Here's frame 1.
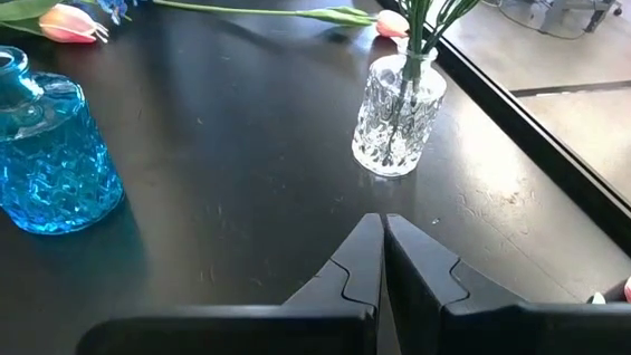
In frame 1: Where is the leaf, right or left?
left
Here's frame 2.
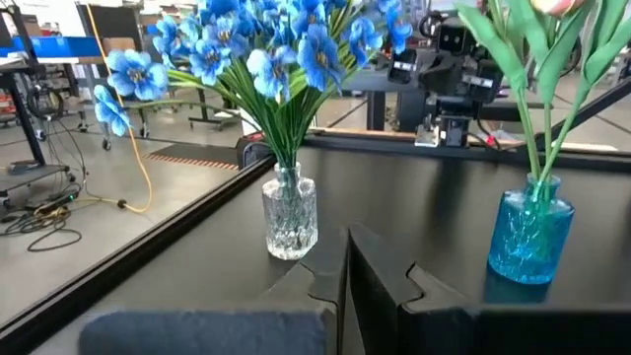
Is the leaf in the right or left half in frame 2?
right
